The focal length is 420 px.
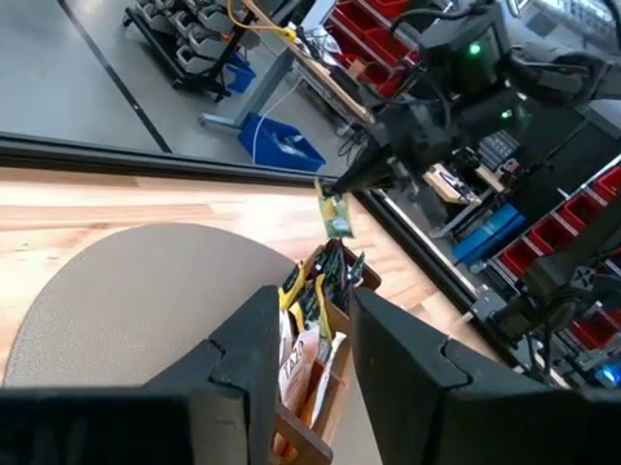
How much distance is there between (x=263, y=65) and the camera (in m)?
3.533

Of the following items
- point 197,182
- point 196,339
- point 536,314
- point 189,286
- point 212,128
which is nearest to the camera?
point 196,339

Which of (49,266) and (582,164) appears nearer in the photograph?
(49,266)

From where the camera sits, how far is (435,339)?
0.248 ft

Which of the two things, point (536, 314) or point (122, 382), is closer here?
point (122, 382)

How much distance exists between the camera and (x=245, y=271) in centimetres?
41.1

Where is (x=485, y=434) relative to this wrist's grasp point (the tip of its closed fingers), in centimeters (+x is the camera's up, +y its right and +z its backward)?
(-0.3, 1.9, 6.1)

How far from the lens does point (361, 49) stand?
440.2 cm

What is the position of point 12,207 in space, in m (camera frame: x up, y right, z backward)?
(0.018, -0.215, -0.284)

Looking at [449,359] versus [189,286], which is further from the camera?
[189,286]

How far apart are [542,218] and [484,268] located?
2.124 ft

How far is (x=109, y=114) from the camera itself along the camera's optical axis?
6.965 ft

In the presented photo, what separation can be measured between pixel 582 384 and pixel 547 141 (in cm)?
208.9

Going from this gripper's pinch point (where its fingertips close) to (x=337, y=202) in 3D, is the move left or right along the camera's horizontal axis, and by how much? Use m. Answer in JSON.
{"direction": "right", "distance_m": 0.029}

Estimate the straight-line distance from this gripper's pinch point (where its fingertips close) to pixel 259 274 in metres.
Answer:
0.319

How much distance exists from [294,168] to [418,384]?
9.348 feet

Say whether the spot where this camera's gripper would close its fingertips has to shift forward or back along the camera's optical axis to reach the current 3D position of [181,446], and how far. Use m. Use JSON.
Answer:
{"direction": "back", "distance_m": 0.075}

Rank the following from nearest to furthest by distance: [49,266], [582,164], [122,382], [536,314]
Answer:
[122,382], [49,266], [536,314], [582,164]

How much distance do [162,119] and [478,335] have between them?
90.06 inches

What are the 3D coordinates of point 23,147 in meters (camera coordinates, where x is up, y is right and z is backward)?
(0.067, -0.226, -0.311)

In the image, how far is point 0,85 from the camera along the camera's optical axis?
1.722 meters

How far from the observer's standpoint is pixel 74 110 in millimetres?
1946

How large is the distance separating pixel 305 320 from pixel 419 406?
0.248 metres

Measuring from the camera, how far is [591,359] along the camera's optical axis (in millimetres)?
3587

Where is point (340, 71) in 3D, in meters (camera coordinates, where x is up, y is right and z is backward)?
(0.945, 0.172, -2.482)

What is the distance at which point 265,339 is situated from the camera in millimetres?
77

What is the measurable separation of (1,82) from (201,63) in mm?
1410
